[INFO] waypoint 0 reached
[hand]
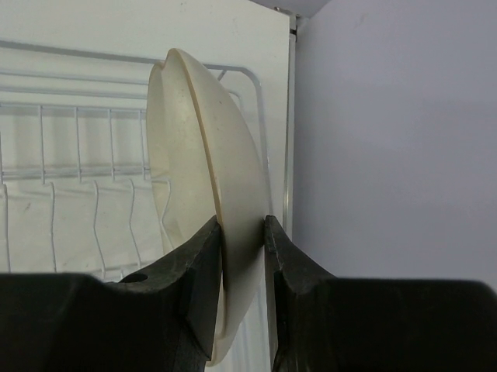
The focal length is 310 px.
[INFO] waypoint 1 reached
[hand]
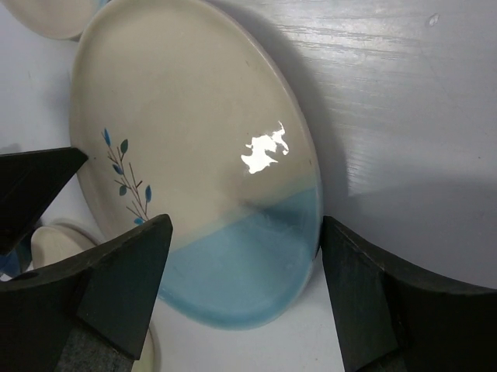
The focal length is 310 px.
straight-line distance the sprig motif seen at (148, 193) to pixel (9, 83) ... 201 mm.
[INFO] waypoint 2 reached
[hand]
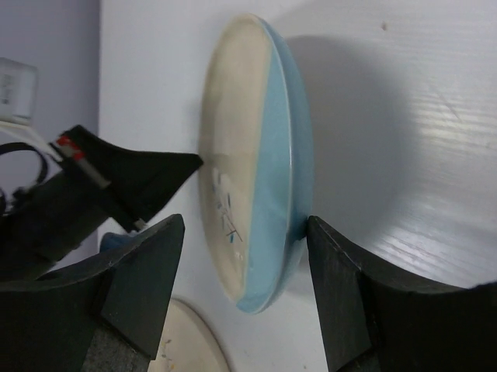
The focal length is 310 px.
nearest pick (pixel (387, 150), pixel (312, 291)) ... Pixel (387, 150).
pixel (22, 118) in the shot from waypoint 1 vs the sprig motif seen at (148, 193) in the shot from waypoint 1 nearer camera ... The sprig motif seen at (148, 193) in the shot from waypoint 1.
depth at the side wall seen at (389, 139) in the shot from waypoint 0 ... 328 mm.
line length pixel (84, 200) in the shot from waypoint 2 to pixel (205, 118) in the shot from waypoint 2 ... 129 mm.
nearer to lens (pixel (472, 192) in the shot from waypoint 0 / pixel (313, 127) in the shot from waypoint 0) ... Pixel (472, 192) in the shot from waypoint 0.
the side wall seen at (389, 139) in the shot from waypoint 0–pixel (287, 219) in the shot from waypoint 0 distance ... 178 mm.
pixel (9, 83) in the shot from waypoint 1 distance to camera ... 284 mm.
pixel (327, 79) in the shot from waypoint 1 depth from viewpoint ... 126 mm.
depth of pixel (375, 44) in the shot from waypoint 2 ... 184 mm.
